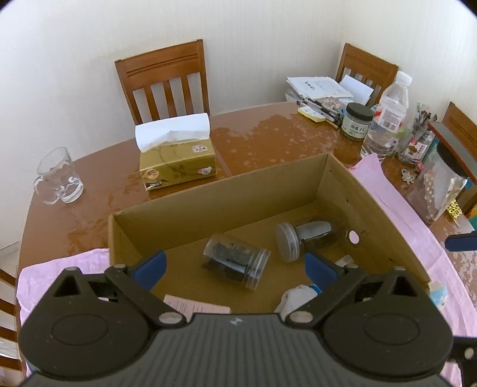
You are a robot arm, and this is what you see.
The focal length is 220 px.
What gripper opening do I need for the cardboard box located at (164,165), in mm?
About 68mm across.
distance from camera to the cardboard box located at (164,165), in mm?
Around 354mm.
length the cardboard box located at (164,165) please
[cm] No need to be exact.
around 13cm
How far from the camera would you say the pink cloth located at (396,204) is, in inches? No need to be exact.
I'd say 14in.
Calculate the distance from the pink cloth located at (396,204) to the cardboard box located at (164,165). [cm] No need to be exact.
~44cm
